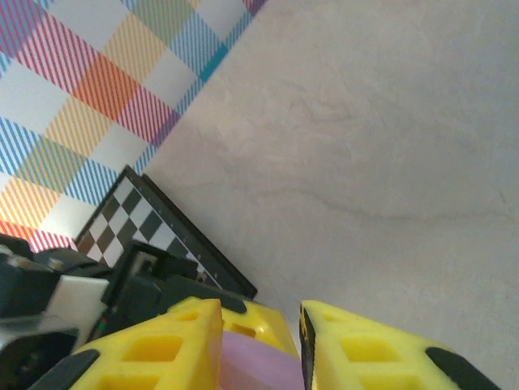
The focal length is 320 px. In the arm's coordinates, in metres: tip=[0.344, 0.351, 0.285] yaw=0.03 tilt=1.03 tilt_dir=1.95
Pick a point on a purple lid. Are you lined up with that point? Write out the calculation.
Purple lid: pixel (252, 368)
Spot straight below the gripper: (399, 346)
Gap right in the picture: about -0.013 m
Gap up in the picture: about -0.014 m
Picture right, in the arm's axes = (cos(yaw), sin(yaw)) = (cos(0.03), sin(0.03)) = (1.000, 0.030)
Picture up, in the arm's axes = (-sin(yaw), cos(yaw)) = (-0.030, 1.000)
Move = gap right * picture right + gap up * picture up = -0.013 * (1.000, 0.030) + (-0.014) * (-0.030, 1.000) = (-0.013, -0.014) m
Target = tip + move = (0.344, 0.351) + (-0.013, -0.014) = (0.331, 0.337) m
Length of the move = sqrt((-0.013)^2 + (-0.014)^2) = 0.019 m
Lined up (within 0.02 m)? 0.019 < 0.02, so yes
